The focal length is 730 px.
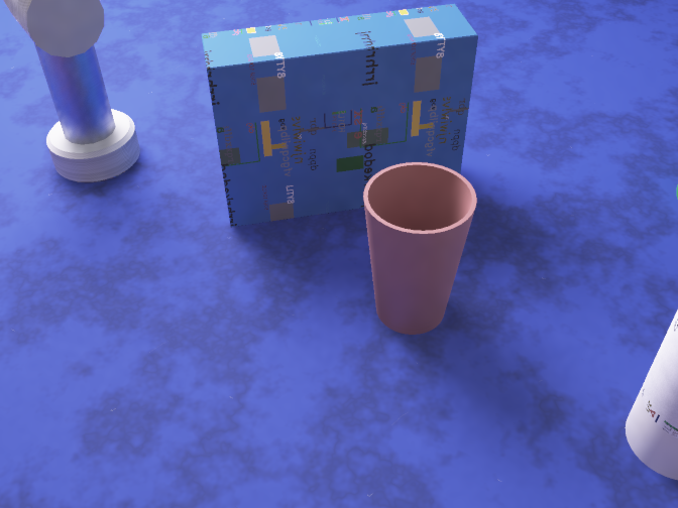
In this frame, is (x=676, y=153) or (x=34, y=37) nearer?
(x=34, y=37)

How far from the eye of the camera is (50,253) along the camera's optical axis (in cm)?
62.0

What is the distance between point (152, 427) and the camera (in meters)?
0.494

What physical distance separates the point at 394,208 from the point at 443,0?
1.722 feet

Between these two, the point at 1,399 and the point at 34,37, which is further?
the point at 34,37

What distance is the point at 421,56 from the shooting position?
1.848 ft

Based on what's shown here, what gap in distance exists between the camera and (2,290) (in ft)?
1.931

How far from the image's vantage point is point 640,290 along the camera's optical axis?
1.908 feet

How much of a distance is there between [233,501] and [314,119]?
0.971 ft

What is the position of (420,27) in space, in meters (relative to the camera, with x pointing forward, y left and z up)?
(0.571, -0.063, 0.177)

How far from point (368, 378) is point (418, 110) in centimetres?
22.4

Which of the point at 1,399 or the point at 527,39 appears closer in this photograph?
the point at 1,399

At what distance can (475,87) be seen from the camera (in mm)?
803

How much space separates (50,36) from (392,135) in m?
0.292

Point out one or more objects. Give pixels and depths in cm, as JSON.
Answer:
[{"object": "cup", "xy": [414, 255], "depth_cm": 48.2}, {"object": "box", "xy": [336, 106], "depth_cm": 57.8}]

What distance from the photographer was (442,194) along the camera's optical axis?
0.524 meters

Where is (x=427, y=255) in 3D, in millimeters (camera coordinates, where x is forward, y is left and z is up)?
(481, -58, -1)

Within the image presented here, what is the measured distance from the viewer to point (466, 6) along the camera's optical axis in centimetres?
94.4
